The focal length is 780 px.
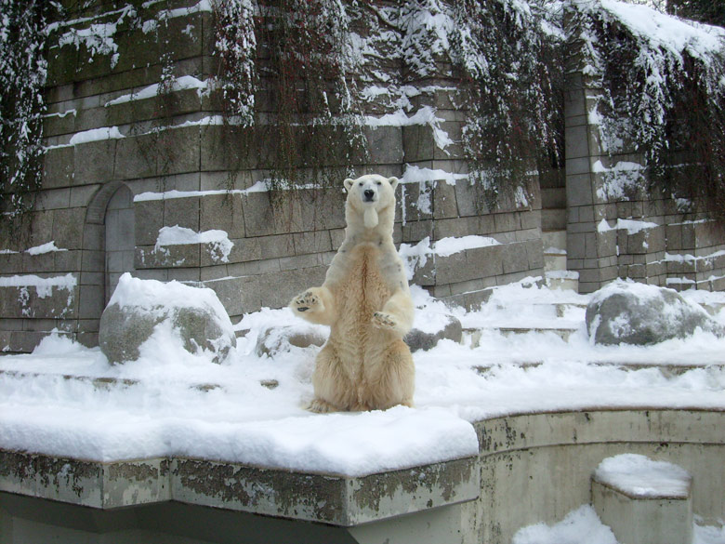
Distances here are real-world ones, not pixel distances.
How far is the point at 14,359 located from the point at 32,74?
8.96ft

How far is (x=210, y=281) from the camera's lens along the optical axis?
6.20 m

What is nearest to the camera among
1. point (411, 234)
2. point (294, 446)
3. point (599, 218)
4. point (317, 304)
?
point (294, 446)

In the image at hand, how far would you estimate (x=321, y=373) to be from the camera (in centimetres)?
441

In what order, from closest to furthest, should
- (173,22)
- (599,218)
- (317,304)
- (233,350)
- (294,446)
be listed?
(294,446), (317,304), (233,350), (173,22), (599,218)

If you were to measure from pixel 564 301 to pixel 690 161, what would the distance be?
10.2 feet

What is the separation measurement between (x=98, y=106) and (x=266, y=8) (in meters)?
1.75

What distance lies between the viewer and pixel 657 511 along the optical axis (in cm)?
419

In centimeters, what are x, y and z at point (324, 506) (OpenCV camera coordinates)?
(-16, 102, 338)

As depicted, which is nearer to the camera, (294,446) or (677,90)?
(294,446)

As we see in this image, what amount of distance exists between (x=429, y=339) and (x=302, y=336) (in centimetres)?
104

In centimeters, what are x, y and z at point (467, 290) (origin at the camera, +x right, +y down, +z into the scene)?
(104, 18, 771)

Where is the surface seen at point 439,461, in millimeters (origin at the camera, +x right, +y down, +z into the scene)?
(357, 883, 3611)

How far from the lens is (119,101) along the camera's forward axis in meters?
6.72

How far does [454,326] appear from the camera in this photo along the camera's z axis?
613 centimetres

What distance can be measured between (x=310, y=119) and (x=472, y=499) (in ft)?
12.9

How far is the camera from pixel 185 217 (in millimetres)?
6254

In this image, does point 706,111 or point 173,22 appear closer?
point 173,22

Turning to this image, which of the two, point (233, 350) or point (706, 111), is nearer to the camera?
point (233, 350)

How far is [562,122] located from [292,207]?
408 cm

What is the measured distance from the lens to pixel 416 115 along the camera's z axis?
24.7 ft

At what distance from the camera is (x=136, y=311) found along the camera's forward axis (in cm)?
496

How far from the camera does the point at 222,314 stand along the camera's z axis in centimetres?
533
